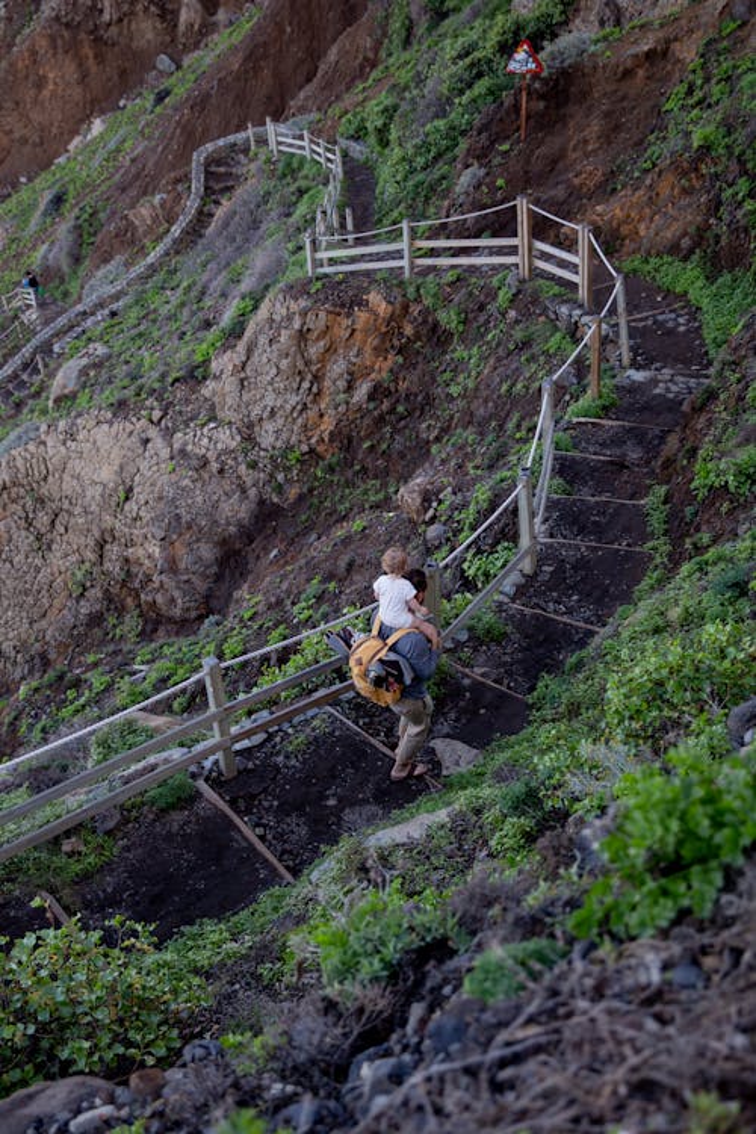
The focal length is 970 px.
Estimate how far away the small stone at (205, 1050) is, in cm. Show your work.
Opposite edges: (181, 1056), (223, 1047)
Actual size ≈ 19.6 cm
Size in pixels = √((223 − 181)² + (1056 − 1047)²) = 43 px
Depth = focal length × actual size ÷ size in pixels = 970 × 19.6 ÷ 43 = 442.1 cm
